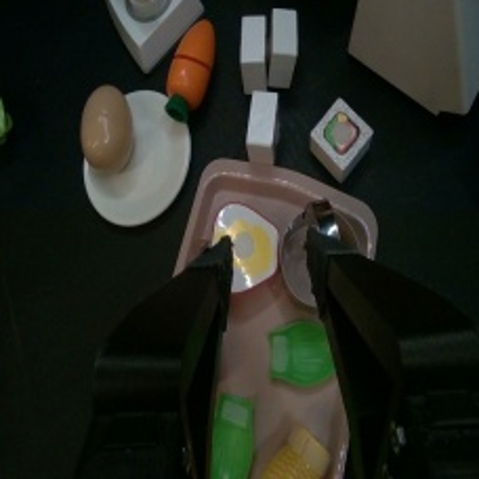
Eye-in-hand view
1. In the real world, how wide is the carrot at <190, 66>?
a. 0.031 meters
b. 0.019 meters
a. 0.031 meters
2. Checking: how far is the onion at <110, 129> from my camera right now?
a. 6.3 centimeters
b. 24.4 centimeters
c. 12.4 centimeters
b. 24.4 centimeters
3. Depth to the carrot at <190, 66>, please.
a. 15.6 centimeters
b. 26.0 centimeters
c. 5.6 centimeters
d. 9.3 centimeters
b. 26.0 centimeters
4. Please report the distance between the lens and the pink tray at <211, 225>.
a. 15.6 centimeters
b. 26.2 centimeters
b. 26.2 centimeters
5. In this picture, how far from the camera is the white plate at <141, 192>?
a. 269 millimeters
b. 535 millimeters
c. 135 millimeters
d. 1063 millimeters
a. 269 millimeters
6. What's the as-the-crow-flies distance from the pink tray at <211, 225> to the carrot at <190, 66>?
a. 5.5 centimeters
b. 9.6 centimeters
b. 9.6 centimeters
